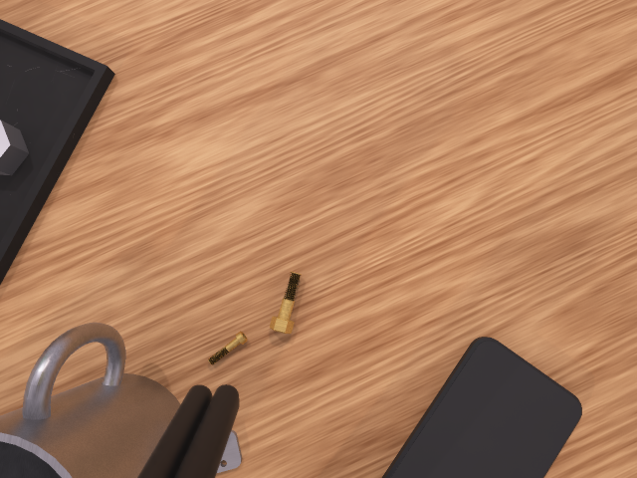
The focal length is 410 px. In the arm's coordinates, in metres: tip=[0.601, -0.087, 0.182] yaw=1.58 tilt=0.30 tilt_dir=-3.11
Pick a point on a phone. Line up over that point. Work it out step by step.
Phone: pixel (490, 420)
Spot straight below the gripper: (279, 336)
Gap right in the image: about 0.128 m
Gap up in the image: about -0.049 m
Image right, in the arm's axes = (cos(yaw), sin(yaw)) = (cos(1.58), sin(1.58)) = (-0.009, 1.000)
Image up, in the arm's axes = (-sin(yaw), cos(yaw)) = (-1.000, -0.009)
Move = gap right * image right + gap up * image up = 0.128 * (-0.009, 1.000) + (-0.049) * (-1.000, -0.009) = (0.048, 0.128) m
Goal = tip + move = (0.601, -0.087) + (0.048, 0.128) = (0.649, 0.041) m
Distance to move = sqrt(0.048^2 + 0.128^2) = 0.137 m
Lined up to begin with (within 0.02 m)? 0.137 >= 0.02, so no
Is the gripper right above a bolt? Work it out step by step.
Bolt: pixel (286, 308)
Spot straight below the gripper: (279, 336)
Gap right in the image: about 0.005 m
Gap up in the image: about 0.018 m
Image right, in the arm's axes = (cos(yaw), sin(yaw)) = (cos(1.58), sin(1.58)) = (-0.009, 1.000)
Image up, in the arm's axes = (-sin(yaw), cos(yaw)) = (-1.000, -0.009)
Move = gap right * image right + gap up * image up = 0.005 * (-0.009, 1.000) + 0.018 * (-1.000, -0.009) = (-0.018, 0.005) m
Goal = tip + move = (0.601, -0.087) + (-0.018, 0.005) = (0.583, -0.082) m
Distance to move = sqrt((-0.018)^2 + 0.005^2) = 0.019 m
Lined up (within 0.02 m)? 0.019 < 0.02, so yes
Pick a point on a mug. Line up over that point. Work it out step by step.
Mug: pixel (85, 416)
Spot straight below the gripper: (279, 336)
Gap right in the image: about -0.079 m
Gap up in the image: about -0.027 m
Image right, in the arm's axes = (cos(yaw), sin(yaw)) = (cos(1.58), sin(1.58)) = (-0.009, 1.000)
Image up, in the arm's axes = (-sin(yaw), cos(yaw)) = (-1.000, -0.009)
Move = gap right * image right + gap up * image up = -0.079 * (-0.009, 1.000) + (-0.027) * (-1.000, -0.009) = (0.028, -0.079) m
Goal = tip + move = (0.601, -0.087) + (0.028, -0.079) = (0.629, -0.166) m
Distance to move = sqrt(0.028^2 + (-0.079)^2) = 0.084 m
Lined up to begin with (within 0.02 m)? 0.084 >= 0.02, so no
